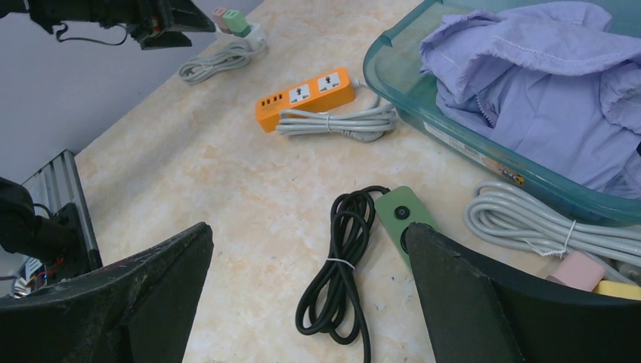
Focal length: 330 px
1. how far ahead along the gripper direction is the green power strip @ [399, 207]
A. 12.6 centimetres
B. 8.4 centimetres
A
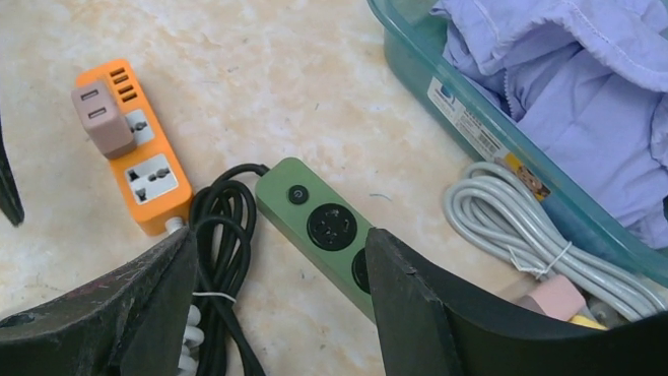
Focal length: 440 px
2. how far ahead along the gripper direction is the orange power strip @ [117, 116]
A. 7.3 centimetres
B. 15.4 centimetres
B
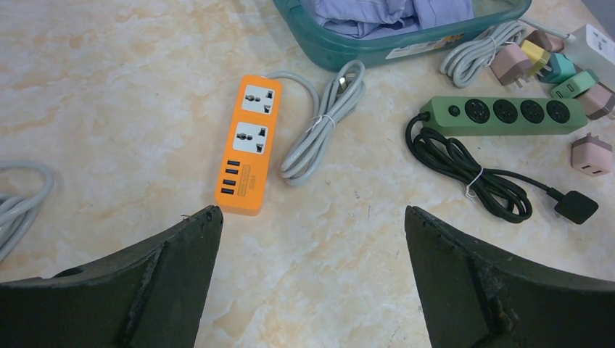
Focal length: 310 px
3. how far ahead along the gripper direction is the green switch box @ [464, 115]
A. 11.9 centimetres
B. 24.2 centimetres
B
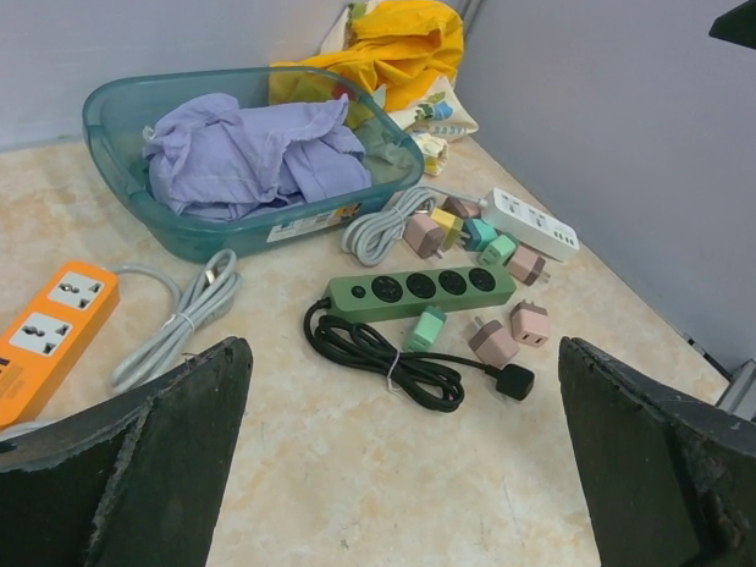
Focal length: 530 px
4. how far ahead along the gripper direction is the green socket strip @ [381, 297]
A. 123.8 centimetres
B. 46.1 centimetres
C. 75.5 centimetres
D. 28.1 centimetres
D
